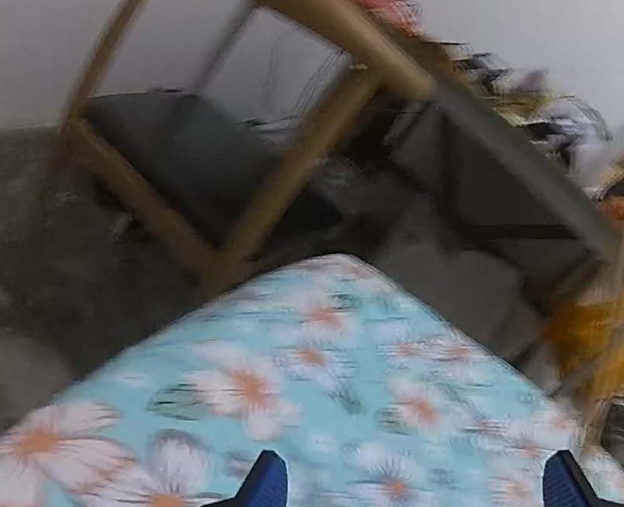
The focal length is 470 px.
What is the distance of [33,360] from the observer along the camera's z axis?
0.713m

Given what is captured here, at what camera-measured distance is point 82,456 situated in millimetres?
165

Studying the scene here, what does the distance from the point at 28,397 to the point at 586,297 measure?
6.204 ft

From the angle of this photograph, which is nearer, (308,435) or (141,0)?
(308,435)

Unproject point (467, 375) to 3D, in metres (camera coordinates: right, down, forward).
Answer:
(0.143, 0.112, 0.412)

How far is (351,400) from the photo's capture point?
0.993 feet

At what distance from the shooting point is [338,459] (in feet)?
0.822

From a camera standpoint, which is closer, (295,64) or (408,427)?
(408,427)

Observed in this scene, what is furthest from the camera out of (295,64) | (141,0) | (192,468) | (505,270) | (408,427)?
(295,64)

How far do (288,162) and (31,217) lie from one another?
48.1 cm

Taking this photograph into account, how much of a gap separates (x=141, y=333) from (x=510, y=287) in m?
0.948

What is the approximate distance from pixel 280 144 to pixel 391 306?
1.948 feet

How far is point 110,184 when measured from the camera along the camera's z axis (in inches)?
23.58

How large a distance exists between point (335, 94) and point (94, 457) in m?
0.399

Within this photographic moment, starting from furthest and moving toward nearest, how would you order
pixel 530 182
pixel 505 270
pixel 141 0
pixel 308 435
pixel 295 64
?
pixel 295 64 → pixel 505 270 → pixel 530 182 → pixel 141 0 → pixel 308 435

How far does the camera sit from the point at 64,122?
0.612 m

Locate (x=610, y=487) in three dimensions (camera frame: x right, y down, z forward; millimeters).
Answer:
(314, 243, 384)

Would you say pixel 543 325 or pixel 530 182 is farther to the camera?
pixel 543 325

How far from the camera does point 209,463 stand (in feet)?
0.643

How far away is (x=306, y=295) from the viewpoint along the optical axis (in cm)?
37.4

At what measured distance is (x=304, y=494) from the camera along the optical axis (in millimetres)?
216

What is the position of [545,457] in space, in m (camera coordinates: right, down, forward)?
(0.217, 0.189, 0.374)

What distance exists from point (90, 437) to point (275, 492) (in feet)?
0.379
